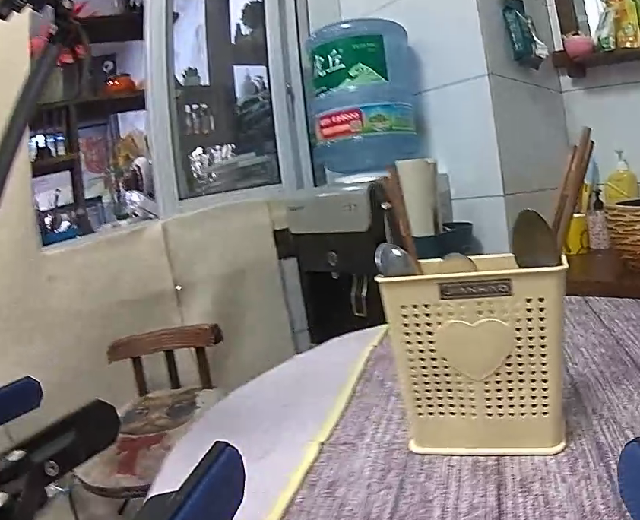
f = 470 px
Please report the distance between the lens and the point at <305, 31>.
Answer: roughly 1296 millimeters
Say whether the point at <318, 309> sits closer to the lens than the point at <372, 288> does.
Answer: no
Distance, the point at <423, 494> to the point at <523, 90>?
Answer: roughly 1089 millimeters
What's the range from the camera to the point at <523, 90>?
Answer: roughly 1083 millimeters
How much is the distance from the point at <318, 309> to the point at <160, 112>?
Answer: roughly 660 millimeters
